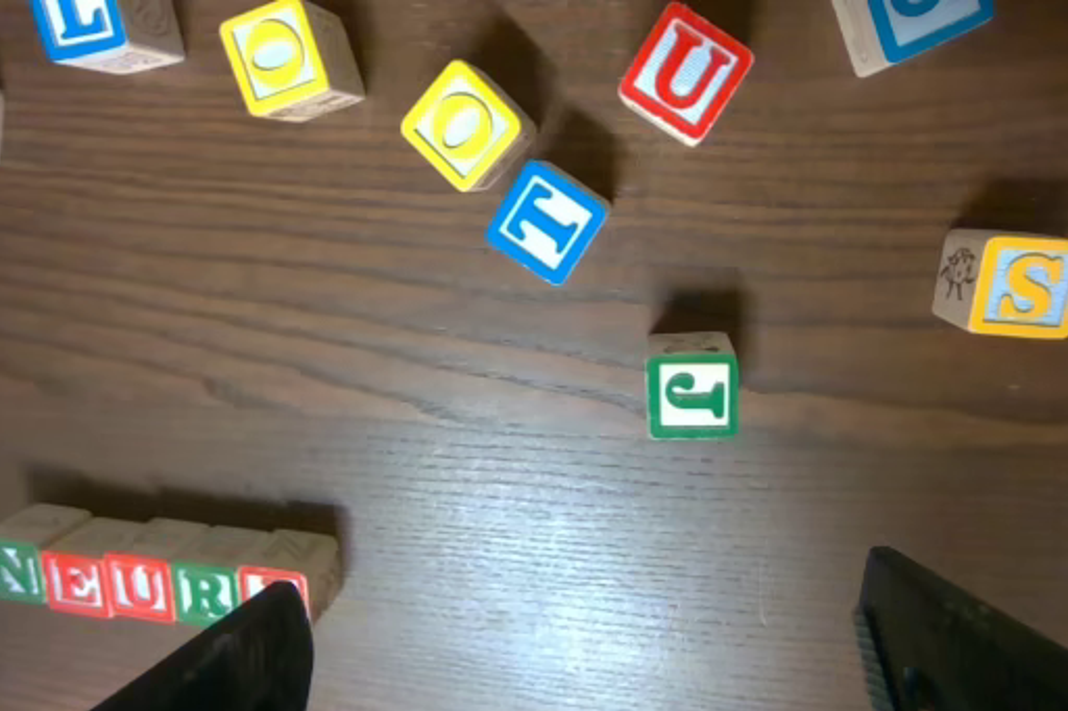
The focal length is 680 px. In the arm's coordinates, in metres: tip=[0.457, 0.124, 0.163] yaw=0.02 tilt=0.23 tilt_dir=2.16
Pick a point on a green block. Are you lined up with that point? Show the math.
Green block: pixel (9, 559)
Spot straight below the gripper: (621, 362)
Error right in the image ≈ -0.259 m
Error up in the image ≈ -0.089 m
Image right, in the arm's axes = (cos(yaw), sin(yaw)) = (cos(0.02), sin(0.02)) = (1.000, 0.020)
Image up, in the arm's axes = (-sin(yaw), cos(yaw)) = (-0.020, 1.000)
Move = error right * image right + error up * image up = -0.259 * (1.000, 0.020) + (-0.089) * (-0.020, 1.000) = (-0.257, -0.094) m
Target = tip + move = (0.457, 0.124) + (-0.257, -0.094) = (0.200, 0.030) m
Length of the move = sqrt((-0.257)^2 + (-0.094)^2) = 0.274 m
Lined up (within 0.02 m)? 0.274 >= 0.02, so no
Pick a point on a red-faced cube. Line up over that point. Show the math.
Red-faced cube: pixel (689, 65)
Spot straight below the gripper: (621, 362)
Error right in the image ≈ 0.020 m
Error up in the image ≈ 0.099 m
Image right, in the arm's axes = (cos(yaw), sin(yaw)) = (cos(0.02), sin(0.02)) = (1.000, 0.020)
Image up, in the arm's axes = (-sin(yaw), cos(yaw)) = (-0.020, 1.000)
Move = error right * image right + error up * image up = 0.020 * (1.000, 0.020) + 0.099 * (-0.020, 1.000) = (0.018, 0.099) m
Target = tip + move = (0.457, 0.124) + (0.018, 0.099) = (0.475, 0.223) m
Length of the move = sqrt(0.018^2 + 0.099^2) = 0.101 m
Lined up before moving (within 0.02 m)? 0.101 >= 0.02, so no
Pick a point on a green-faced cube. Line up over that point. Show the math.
Green-faced cube: pixel (689, 357)
Spot straight below the gripper: (621, 362)
Error right in the image ≈ 0.024 m
Error up in the image ≈ 0.009 m
Image right, in the arm's axes = (cos(yaw), sin(yaw)) = (cos(0.02), sin(0.02)) = (1.000, 0.020)
Image up, in the arm's axes = (-sin(yaw), cos(yaw)) = (-0.020, 1.000)
Move = error right * image right + error up * image up = 0.024 * (1.000, 0.020) + 0.009 * (-0.020, 1.000) = (0.024, 0.009) m
Target = tip + move = (0.457, 0.124) + (0.024, 0.009) = (0.481, 0.133) m
Length of the move = sqrt(0.024^2 + 0.009^2) = 0.026 m
Lined up before moving (within 0.02 m)? 0.026 >= 0.02, so no
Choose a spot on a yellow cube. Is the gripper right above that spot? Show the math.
Yellow cube: pixel (286, 40)
Spot straight below the gripper: (621, 362)
Error right in the image ≈ -0.106 m
Error up in the image ≈ 0.109 m
Image right, in the arm's axes = (cos(yaw), sin(yaw)) = (cos(0.02), sin(0.02)) = (1.000, 0.020)
Image up, in the arm's axes = (-sin(yaw), cos(yaw)) = (-0.020, 1.000)
Move = error right * image right + error up * image up = -0.106 * (1.000, 0.020) + 0.109 * (-0.020, 1.000) = (-0.108, 0.107) m
Target = tip + move = (0.457, 0.124) + (-0.108, 0.107) = (0.349, 0.231) m
Length of the move = sqrt((-0.108)^2 + 0.107^2) = 0.152 m
Lined up (within 0.02 m)? 0.152 >= 0.02, so no
